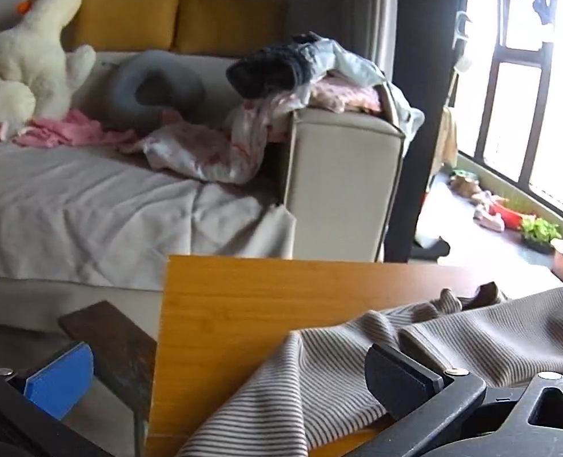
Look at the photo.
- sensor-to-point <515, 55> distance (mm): 2830
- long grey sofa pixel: <43, 208>
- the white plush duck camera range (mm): 1094
